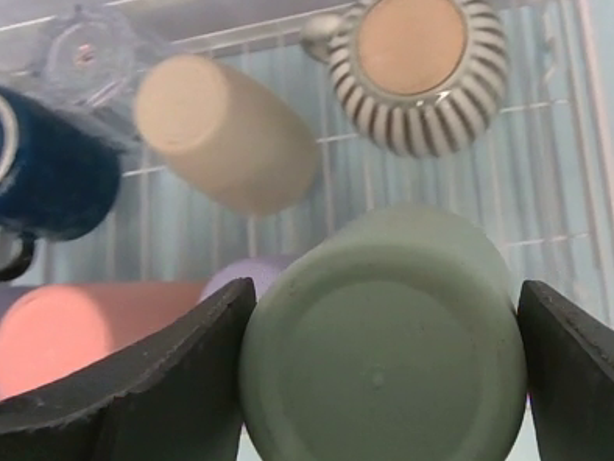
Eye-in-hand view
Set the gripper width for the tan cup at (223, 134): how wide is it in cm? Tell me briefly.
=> That'd be about 6.5 cm.
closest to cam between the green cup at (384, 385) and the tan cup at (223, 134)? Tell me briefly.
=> The green cup is closest.
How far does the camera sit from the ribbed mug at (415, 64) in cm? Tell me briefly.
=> It's 31.0 cm away.
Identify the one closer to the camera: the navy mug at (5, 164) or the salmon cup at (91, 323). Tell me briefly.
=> That's the salmon cup.
